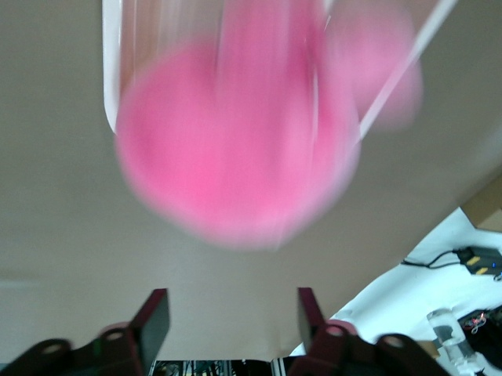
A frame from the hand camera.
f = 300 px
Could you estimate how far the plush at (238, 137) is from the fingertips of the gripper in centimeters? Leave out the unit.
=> 16.2
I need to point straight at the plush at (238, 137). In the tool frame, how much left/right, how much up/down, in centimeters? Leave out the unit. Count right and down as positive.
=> -0.2, -9.4
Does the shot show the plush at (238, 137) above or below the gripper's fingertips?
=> above
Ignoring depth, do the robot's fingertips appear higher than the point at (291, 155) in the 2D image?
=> no
